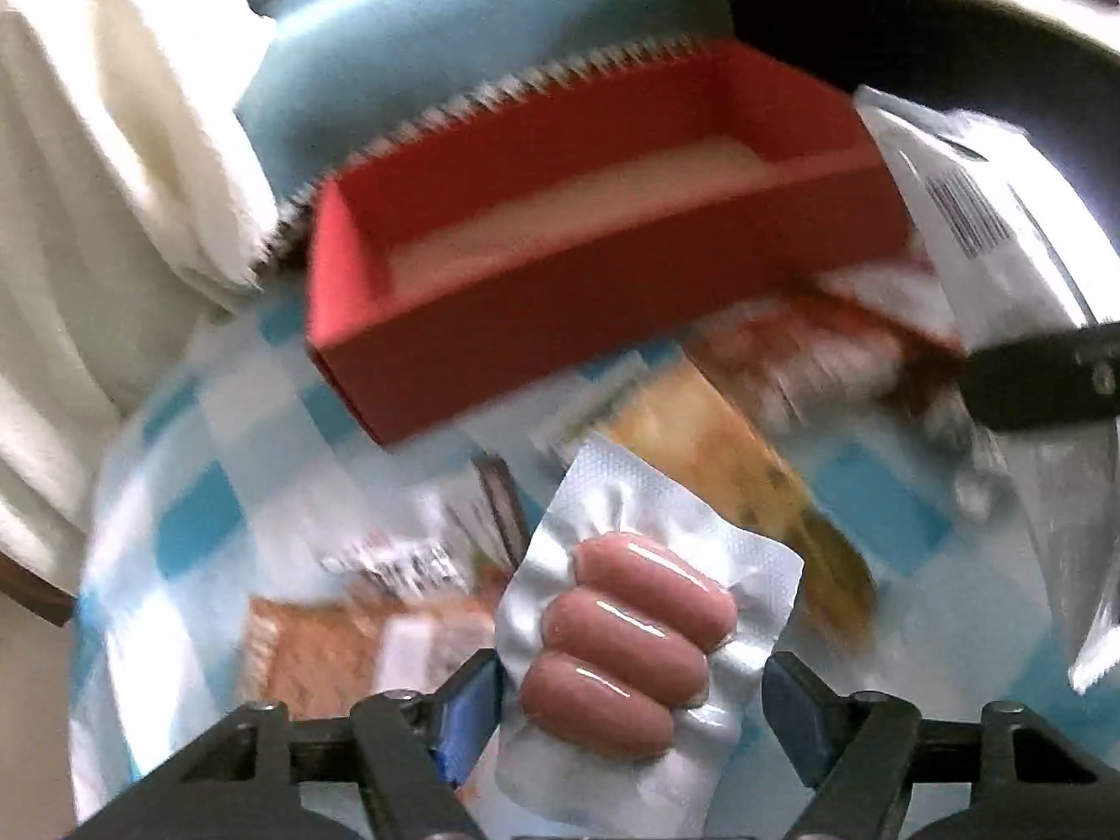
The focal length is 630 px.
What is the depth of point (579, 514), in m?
0.151
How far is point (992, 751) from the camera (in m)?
0.074
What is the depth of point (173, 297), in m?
0.319
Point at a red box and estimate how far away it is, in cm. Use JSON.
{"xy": [672, 211], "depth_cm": 23.6}
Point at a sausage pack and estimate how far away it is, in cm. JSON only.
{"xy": [639, 615], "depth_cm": 14.0}
